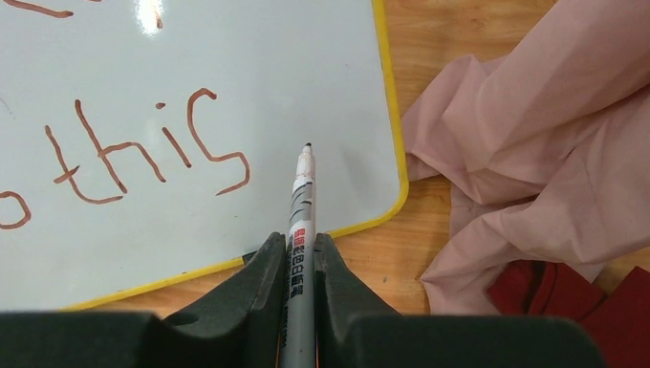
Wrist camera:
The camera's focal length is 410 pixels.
- range to the spot at pixel (642, 180) (cm): 14
- depth to the spot at pixel (272, 132) (cm): 22
- depth gap the spot at pixel (494, 291) vs the spot at pixel (253, 309) (cm): 16
- camera depth of the spot at pixel (640, 76) (cm): 14
- camera-to-spot at pixel (642, 225) distance (cm): 14
- the spot at pixel (72, 287) depth estimate (cm): 25
